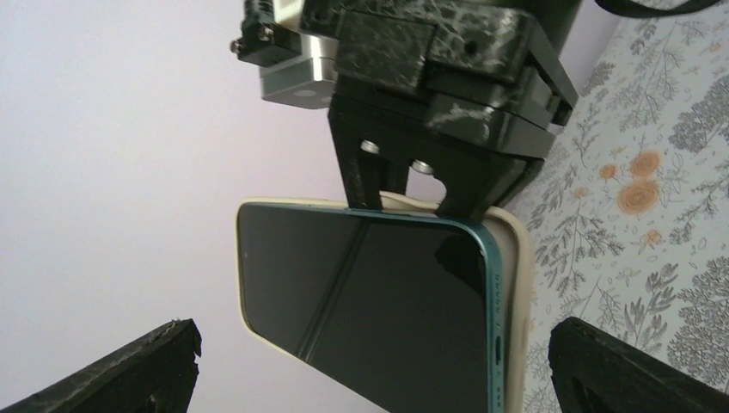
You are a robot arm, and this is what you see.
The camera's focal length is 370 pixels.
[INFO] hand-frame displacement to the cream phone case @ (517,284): right 44 millimeters; up 2 millimeters; forward 21 millimeters
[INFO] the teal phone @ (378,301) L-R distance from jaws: right 2 millimeters
